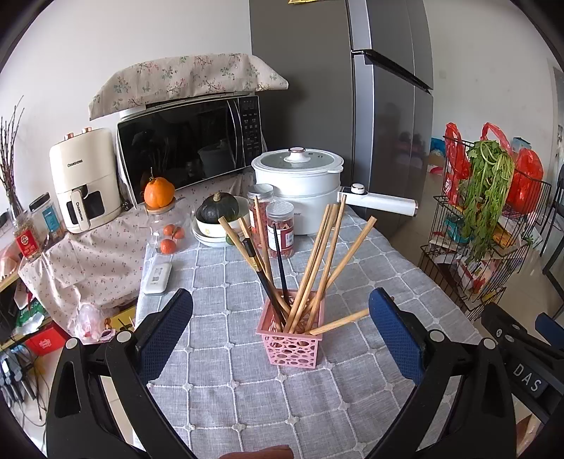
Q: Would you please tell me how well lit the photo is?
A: The photo is brightly and fairly evenly lit, so the main objects are easy to see.
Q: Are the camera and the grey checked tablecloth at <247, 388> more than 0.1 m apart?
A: Yes.
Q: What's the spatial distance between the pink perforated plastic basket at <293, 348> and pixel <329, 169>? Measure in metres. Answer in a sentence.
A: It's about 0.358 m.
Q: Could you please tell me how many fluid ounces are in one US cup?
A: 8 fluid ounces
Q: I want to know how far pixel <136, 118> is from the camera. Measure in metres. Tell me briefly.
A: Close to 0.402 m.
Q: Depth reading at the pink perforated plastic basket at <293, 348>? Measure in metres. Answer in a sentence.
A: It's about 0.238 m away.
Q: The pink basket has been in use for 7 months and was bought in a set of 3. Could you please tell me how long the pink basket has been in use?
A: The pink basket has been in use for 7 months.
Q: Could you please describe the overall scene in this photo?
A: This is a home kitchen or dining area with a cloth-covered table holding a pink basket of wooden and black utensils. Behind it are a white lidded pot, a black microwave and a white appliance, with a tall dark refrigerator further back. Black gripper parts show along the bottom edge, and a wire rack with greenery and red bags stands on the right.
